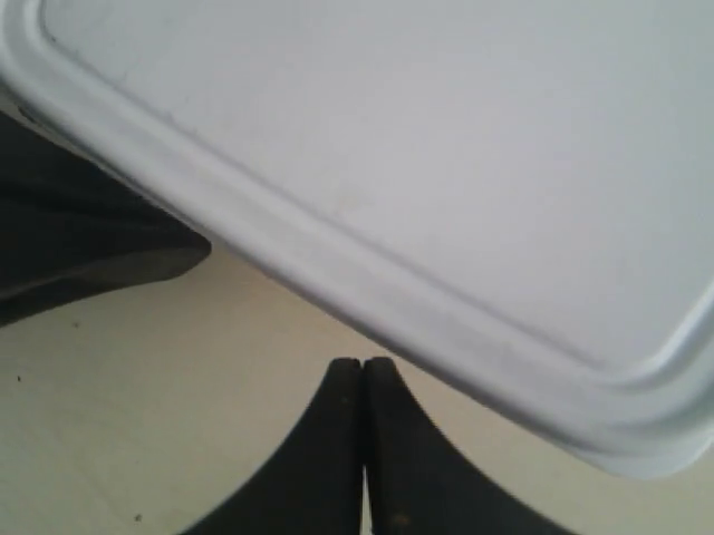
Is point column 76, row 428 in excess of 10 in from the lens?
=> No.
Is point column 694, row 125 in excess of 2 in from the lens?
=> Yes.
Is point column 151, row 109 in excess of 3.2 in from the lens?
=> Yes.
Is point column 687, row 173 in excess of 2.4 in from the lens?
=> Yes.
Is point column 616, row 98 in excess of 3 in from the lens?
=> Yes.
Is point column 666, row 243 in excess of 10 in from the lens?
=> No.
